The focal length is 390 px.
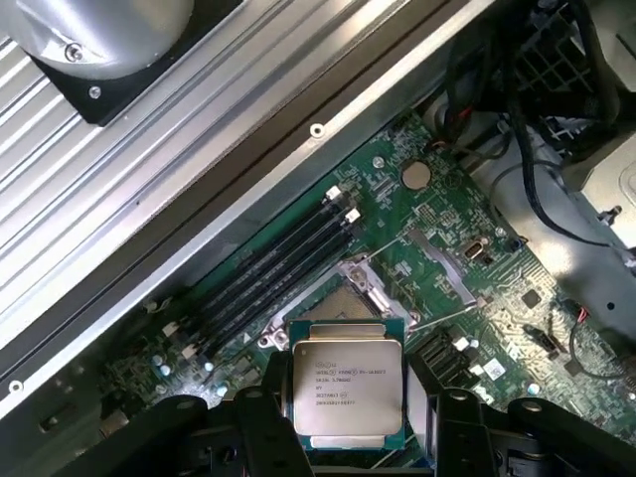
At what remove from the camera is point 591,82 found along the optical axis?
0.210m

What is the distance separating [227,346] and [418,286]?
147mm

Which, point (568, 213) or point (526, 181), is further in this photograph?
point (568, 213)

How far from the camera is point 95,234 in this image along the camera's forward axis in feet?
1.024

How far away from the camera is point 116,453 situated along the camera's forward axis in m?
0.078

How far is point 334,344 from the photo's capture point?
13.7 centimetres

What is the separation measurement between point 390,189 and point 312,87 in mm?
161

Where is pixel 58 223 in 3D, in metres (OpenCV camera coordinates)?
(-0.209, -0.016, 0.312)

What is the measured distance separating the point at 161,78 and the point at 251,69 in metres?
0.072

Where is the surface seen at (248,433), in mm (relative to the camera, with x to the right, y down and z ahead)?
(-15, 41, 84)

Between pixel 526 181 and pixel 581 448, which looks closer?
pixel 581 448

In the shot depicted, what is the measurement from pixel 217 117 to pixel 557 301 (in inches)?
11.49

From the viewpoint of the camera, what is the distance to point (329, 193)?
0.867 ft

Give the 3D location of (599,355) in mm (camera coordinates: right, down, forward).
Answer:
(205, 82, 281)

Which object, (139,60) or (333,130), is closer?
(333,130)

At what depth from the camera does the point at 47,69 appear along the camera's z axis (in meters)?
0.300

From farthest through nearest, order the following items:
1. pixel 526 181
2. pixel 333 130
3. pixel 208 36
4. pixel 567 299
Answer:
pixel 208 36 → pixel 567 299 → pixel 526 181 → pixel 333 130

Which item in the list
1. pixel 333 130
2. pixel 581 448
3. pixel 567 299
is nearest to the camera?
pixel 581 448

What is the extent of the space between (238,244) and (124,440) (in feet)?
0.675

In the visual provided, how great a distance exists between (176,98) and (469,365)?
29.8cm

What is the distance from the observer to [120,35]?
0.267 meters

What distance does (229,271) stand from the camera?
285mm

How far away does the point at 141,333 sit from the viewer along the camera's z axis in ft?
0.950
